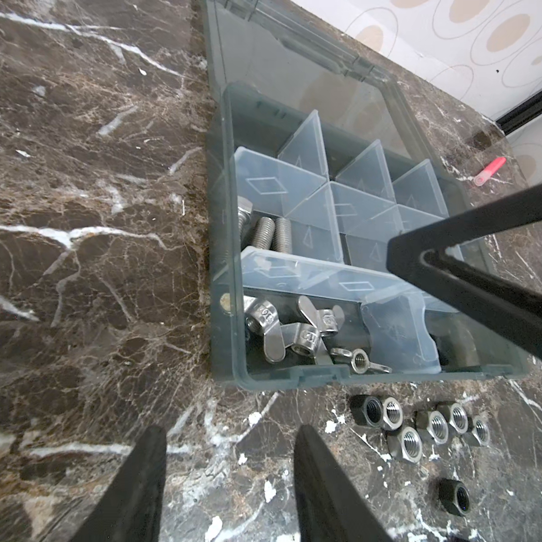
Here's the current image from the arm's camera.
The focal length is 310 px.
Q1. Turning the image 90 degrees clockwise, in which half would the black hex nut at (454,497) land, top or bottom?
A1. bottom

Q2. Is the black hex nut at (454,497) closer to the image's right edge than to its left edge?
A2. yes

